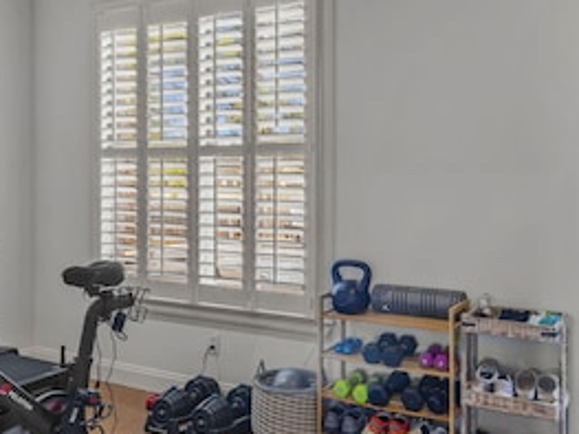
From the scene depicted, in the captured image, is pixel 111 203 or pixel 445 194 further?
pixel 111 203

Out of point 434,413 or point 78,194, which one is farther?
point 78,194

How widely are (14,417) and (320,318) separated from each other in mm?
1429

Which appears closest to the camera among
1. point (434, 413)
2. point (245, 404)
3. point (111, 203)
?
point (434, 413)

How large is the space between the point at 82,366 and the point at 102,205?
188 cm

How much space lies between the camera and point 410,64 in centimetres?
334

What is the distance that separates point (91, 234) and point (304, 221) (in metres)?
1.67

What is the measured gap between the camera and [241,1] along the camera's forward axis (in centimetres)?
385

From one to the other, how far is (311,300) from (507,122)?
142 centimetres

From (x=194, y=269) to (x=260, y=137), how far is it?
934 mm

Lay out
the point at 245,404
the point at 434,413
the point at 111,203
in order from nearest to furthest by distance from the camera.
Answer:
the point at 434,413
the point at 245,404
the point at 111,203

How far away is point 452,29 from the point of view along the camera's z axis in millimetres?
3206

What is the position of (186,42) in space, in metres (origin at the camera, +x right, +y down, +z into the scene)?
(-0.63, -1.07, 4.09)

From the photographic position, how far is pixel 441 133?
3.26 metres

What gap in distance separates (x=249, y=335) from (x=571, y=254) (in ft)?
6.13

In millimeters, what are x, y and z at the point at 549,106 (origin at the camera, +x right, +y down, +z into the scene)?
(1186, -503, 2961)

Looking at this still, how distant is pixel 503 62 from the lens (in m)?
3.07

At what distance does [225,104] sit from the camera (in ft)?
12.9

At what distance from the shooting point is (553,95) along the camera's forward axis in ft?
9.68

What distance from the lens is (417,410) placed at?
10.2 ft

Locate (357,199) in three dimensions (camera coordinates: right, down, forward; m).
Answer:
(0.37, -0.10, 3.53)

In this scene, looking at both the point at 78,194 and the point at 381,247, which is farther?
the point at 78,194

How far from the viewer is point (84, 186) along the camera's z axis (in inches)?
182
